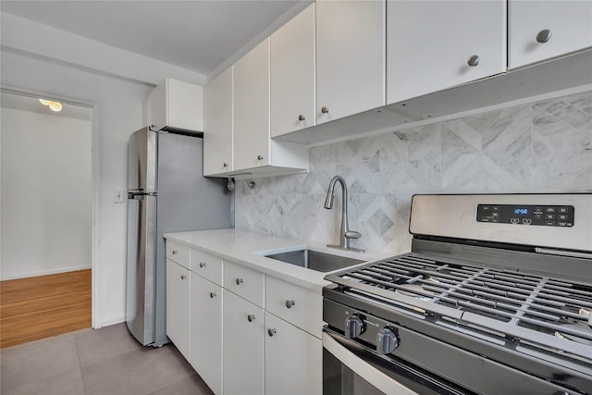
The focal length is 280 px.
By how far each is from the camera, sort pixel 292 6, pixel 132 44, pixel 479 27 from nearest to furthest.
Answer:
1. pixel 479 27
2. pixel 292 6
3. pixel 132 44

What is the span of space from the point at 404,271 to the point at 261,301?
0.61 metres

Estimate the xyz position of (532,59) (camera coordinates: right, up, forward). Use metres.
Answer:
(0.61, 0.36, 0.72)

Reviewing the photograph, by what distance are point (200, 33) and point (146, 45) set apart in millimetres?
558

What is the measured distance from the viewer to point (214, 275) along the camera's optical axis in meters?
1.54

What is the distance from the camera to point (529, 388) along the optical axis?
1.50 ft

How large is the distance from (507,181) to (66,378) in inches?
105

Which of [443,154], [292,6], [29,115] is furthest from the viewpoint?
[29,115]

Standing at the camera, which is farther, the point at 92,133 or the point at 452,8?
the point at 92,133

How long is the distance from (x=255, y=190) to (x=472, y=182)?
1616mm

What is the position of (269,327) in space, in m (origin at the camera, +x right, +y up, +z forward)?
(-0.11, -0.52, 1.13)

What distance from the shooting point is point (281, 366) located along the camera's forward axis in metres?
1.07

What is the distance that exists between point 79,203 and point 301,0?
452cm

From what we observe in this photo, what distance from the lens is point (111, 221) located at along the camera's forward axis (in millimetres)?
2566

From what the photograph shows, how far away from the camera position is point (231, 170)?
1.97m

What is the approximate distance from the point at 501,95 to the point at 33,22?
122 inches

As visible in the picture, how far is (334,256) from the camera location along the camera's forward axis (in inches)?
60.0

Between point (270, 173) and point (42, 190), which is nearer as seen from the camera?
point (270, 173)

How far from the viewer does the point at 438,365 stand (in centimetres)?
57

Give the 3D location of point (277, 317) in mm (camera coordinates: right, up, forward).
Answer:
(-71, -470, 1092)

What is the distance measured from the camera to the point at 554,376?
437mm

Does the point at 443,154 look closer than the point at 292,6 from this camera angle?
Yes

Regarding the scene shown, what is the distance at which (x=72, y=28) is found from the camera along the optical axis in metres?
2.20
